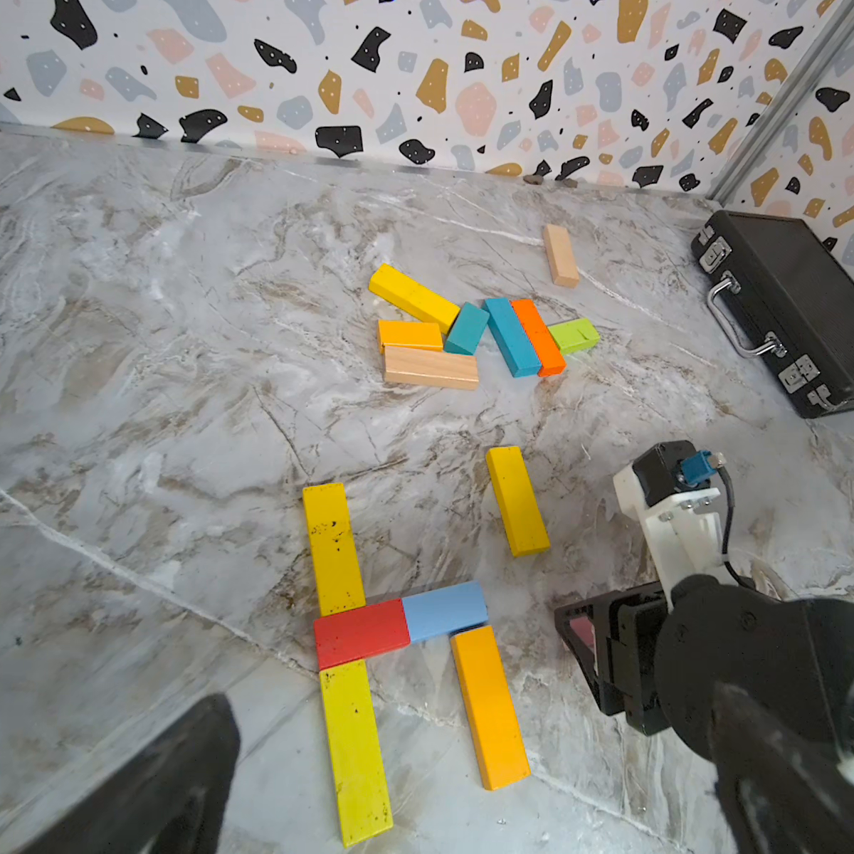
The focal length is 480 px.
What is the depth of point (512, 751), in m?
0.31
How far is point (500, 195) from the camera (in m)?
0.64
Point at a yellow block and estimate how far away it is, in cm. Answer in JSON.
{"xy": [501, 754], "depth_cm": 30.9}
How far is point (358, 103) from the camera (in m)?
0.56
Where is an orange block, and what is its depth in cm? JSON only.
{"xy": [548, 351], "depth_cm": 50.1}
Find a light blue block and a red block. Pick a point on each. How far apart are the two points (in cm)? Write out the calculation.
Light blue block: pixel (448, 609), depth ≈ 34.4 cm
Red block: pixel (359, 633), depth ≈ 31.8 cm
Gap in the image plane ≈ 5.9 cm
Depth gap = 34.4 - 31.8 = 2.6 cm
Distance = √(gap in the image plane² + depth gap²) = √(5.9² + 2.6²) = 6.4 cm
